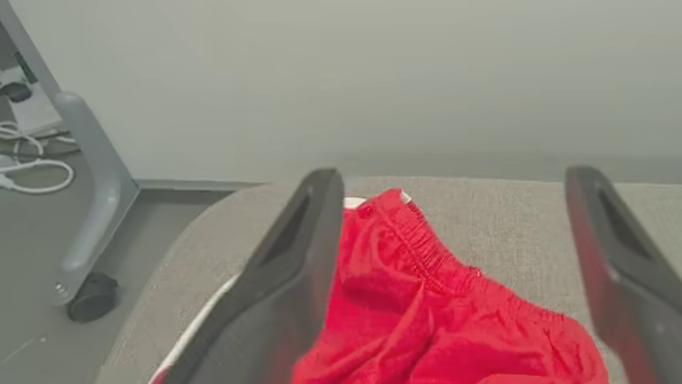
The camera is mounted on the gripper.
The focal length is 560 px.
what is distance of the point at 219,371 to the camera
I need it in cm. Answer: 7.3 centimetres.
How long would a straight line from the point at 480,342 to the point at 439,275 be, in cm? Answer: 4.6 centimetres.
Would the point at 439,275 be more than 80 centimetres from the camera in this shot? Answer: No.
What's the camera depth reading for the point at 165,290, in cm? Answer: 43.0 centimetres.
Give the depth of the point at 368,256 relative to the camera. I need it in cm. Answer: 33.1 centimetres.
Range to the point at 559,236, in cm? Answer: 38.1 centimetres.
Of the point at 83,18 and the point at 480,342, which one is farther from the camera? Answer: The point at 83,18.
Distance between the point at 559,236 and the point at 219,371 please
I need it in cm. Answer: 34.9 centimetres.
